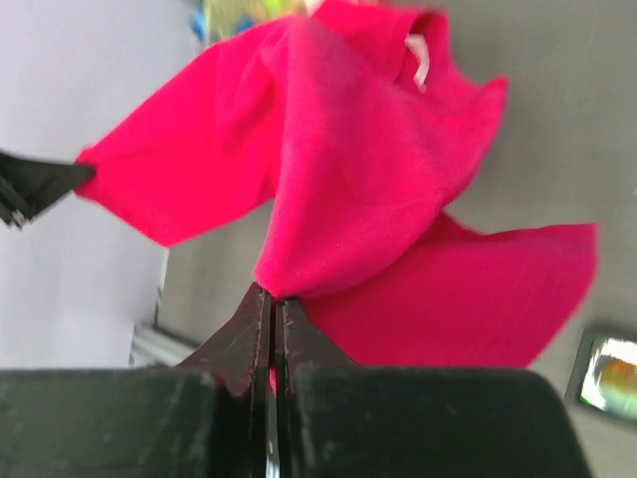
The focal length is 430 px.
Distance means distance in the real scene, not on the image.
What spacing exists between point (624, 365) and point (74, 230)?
832 mm

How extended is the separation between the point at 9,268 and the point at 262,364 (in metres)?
0.817

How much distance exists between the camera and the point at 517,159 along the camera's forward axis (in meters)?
0.435

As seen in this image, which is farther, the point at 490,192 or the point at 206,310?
the point at 206,310

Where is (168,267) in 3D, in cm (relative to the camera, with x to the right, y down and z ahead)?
(-29.2, 5.5, 81.5)

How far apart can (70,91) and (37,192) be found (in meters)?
0.443

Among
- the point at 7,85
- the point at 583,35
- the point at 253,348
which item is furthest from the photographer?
the point at 7,85

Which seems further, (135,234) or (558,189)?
(135,234)

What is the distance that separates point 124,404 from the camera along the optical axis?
31 millimetres

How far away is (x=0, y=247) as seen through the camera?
2.254 ft

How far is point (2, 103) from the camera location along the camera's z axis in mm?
672

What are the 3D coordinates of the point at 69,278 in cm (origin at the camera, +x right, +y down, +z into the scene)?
(-47.6, 7.5, 78.0)

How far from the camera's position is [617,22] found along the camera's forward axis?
15.51 inches

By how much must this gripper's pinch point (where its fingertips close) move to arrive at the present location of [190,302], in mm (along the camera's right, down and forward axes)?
(-216, 96, 609)

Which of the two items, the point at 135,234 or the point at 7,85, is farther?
the point at 135,234

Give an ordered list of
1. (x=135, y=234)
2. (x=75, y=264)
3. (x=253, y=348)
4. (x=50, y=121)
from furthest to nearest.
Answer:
(x=135, y=234) > (x=75, y=264) > (x=50, y=121) > (x=253, y=348)

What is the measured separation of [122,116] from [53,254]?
303mm

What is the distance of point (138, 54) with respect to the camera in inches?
33.30

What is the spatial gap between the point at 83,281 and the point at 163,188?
479mm

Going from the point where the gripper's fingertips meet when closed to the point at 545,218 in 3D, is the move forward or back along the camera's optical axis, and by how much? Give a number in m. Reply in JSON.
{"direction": "forward", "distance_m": 0.267}

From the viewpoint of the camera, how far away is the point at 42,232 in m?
0.736

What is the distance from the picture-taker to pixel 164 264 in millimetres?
823

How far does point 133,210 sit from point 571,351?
450 mm

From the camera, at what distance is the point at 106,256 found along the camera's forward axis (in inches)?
32.82

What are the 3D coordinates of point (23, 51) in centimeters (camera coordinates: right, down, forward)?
(-50.4, -32.0, 68.9)

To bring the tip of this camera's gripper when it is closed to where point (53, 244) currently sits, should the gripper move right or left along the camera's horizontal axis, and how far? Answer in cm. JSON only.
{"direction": "left", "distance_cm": 47.5}

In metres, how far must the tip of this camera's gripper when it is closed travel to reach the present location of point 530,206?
0.353
